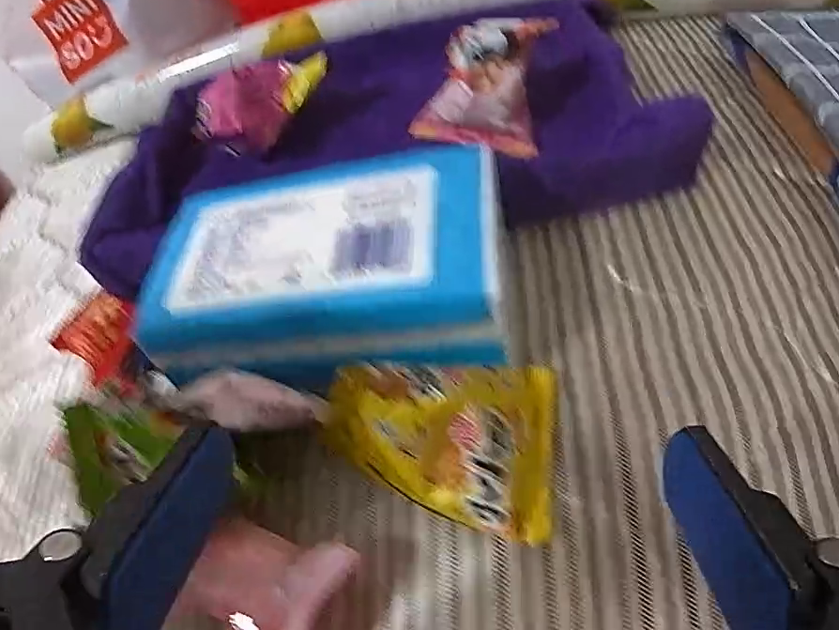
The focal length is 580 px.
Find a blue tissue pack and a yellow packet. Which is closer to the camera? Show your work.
Blue tissue pack: at (297, 277), depth ~ 21.3 cm
Yellow packet: at (459, 442), depth ~ 17.5 cm
Compare the depths: 17.5 < 21.3
Answer: yellow packet
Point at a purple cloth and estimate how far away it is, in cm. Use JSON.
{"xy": [610, 149], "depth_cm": 26.3}
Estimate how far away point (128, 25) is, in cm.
43.1
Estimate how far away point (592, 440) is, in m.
0.205
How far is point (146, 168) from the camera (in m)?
0.366
